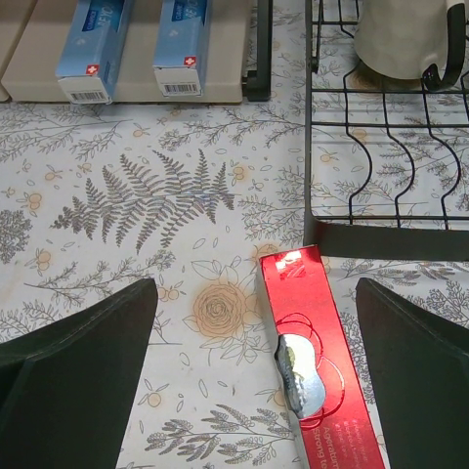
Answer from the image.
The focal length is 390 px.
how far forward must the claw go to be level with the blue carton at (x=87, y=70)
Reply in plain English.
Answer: The approach depth from the fingertips to the blue carton at (x=87, y=70) is about 223 mm.
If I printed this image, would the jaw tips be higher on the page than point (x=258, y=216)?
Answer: No.
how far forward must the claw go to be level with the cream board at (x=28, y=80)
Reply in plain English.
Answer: The approach depth from the fingertips to the cream board at (x=28, y=80) is about 261 mm.
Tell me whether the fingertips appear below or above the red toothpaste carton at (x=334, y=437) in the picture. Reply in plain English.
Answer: In the picture, the fingertips are above the red toothpaste carton at (x=334, y=437).
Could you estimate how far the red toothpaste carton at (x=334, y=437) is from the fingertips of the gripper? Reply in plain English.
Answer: From the end effector fingertips to the red toothpaste carton at (x=334, y=437) it is 118 mm.
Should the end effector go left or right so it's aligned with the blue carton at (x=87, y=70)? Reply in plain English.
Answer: Relative to my fingers, the blue carton at (x=87, y=70) is on my left.
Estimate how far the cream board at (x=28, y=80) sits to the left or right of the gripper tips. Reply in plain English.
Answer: The arm's lateral step to align the jaws with the cream board at (x=28, y=80) is 216 mm left.
